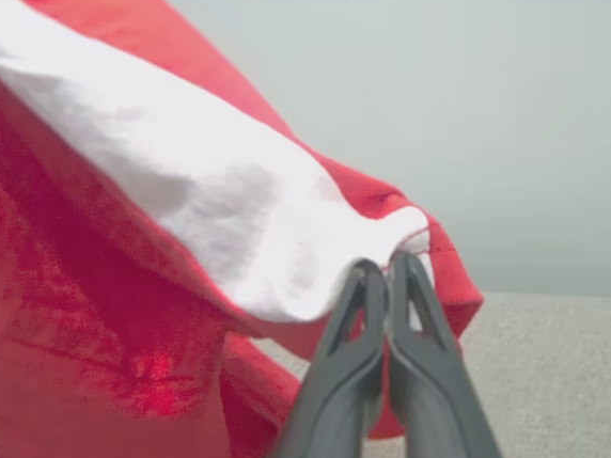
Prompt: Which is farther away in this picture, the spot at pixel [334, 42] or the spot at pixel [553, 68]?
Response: The spot at pixel [334, 42].

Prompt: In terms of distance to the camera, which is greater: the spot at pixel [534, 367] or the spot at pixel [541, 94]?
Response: The spot at pixel [541, 94].

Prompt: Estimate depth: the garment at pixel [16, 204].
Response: 15.7 cm.

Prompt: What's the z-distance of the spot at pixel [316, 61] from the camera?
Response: 68.9 cm.

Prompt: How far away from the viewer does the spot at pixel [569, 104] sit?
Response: 54.0 cm.

